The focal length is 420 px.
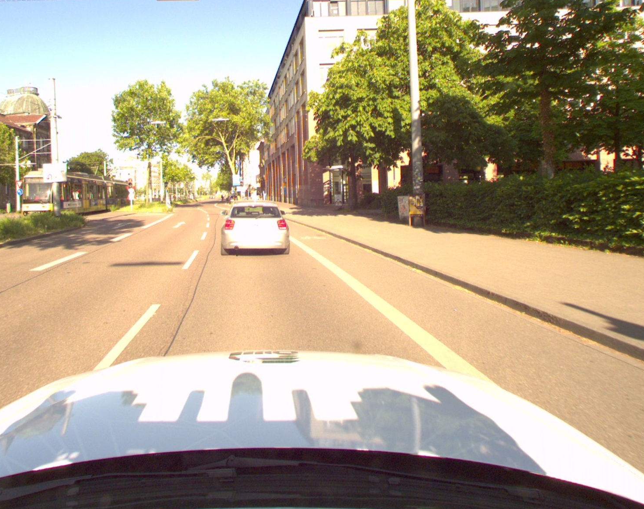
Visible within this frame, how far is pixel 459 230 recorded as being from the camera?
14.8m

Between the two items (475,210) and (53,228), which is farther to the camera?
(53,228)

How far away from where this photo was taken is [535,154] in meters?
30.2

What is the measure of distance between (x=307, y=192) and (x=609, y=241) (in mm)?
36003

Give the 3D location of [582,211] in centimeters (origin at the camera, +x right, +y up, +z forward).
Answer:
(586, 106, 1074)

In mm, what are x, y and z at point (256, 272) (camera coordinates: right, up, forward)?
(-1341, -343, 8412)

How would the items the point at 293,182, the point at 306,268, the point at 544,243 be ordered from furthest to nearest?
the point at 293,182, the point at 544,243, the point at 306,268

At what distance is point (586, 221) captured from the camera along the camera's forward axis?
10.7 m

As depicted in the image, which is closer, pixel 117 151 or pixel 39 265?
pixel 39 265

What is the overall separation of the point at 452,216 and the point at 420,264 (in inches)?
312

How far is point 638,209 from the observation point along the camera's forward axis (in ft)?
30.5

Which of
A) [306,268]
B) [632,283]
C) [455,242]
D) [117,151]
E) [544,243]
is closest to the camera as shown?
[632,283]

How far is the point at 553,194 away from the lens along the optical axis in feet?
37.7

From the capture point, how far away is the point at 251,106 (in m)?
55.1

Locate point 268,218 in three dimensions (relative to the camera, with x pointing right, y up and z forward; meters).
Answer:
(-1.33, 0.87, 10.11)

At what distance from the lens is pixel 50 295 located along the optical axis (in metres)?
6.34

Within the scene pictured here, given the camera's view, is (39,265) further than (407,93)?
No

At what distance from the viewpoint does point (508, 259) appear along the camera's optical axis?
928 cm

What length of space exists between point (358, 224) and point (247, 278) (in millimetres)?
11138

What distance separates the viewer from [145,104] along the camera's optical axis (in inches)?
1491

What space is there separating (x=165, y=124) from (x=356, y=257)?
40850 millimetres

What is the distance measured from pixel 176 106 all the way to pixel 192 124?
58.0 ft

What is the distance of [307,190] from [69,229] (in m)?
29.2
